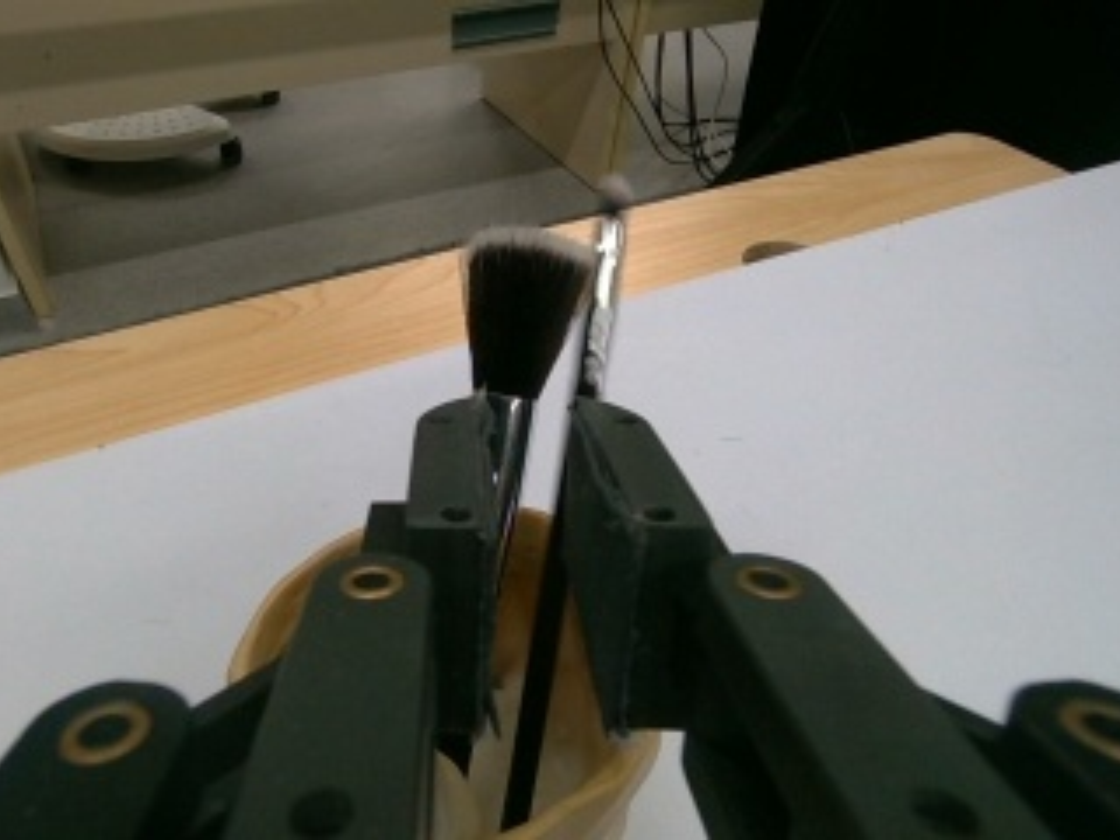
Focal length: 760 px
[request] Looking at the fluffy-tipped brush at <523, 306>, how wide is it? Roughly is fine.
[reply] Approximately 0.02 m.
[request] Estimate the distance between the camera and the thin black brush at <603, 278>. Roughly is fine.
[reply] Approximately 0.14 m.
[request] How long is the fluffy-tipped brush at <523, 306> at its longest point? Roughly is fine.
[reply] Approximately 0.03 m.
